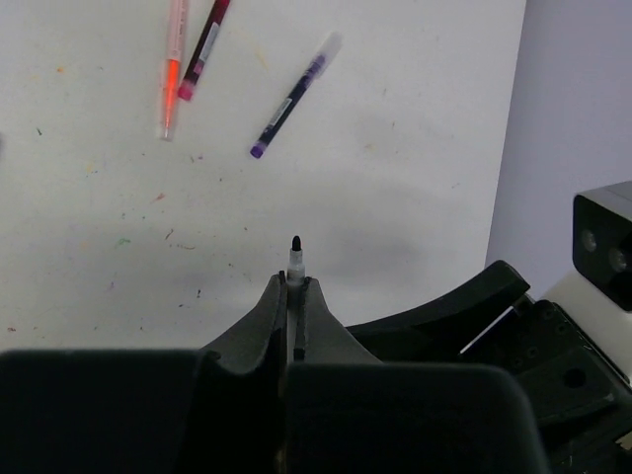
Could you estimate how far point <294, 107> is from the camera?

0.334 m

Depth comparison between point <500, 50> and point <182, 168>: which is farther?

point <500, 50>

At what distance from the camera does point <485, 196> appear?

0.576 m

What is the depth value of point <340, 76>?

0.364 m

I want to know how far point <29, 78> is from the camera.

0.216 m

